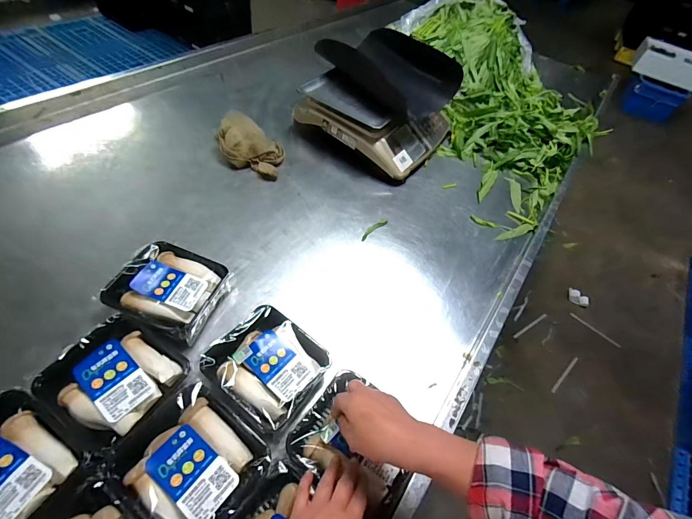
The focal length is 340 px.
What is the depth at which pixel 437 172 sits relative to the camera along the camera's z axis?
2.914 feet

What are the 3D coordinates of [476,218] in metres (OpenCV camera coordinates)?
(0.307, -0.096, 0.805)

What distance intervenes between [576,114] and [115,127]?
1.46 meters

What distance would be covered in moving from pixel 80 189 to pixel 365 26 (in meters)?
1.23

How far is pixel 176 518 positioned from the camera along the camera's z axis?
0.38 meters

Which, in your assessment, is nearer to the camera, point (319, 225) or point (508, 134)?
point (319, 225)

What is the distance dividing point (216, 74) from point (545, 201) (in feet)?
3.32

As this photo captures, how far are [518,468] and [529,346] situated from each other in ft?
4.45

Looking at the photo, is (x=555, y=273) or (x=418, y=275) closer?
(x=418, y=275)

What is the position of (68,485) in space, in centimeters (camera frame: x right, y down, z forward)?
(-30.9, 25.2, 37.9)

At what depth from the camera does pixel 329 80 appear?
0.88m

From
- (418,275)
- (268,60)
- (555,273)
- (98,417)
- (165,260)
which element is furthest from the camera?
(555,273)

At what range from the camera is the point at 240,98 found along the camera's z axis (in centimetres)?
94.7

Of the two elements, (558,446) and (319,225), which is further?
(558,446)

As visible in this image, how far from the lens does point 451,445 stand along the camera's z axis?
336mm

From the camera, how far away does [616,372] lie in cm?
146.4

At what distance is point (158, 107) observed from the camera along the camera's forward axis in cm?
87.0

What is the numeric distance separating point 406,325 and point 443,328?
67 millimetres

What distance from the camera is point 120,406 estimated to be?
424mm

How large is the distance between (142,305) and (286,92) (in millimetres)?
768

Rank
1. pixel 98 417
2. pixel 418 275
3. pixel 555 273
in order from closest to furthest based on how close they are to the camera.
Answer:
pixel 98 417, pixel 418 275, pixel 555 273

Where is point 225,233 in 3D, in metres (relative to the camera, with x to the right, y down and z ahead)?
(-0.242, -0.053, 0.683)

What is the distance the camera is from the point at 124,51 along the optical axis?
87.78 inches
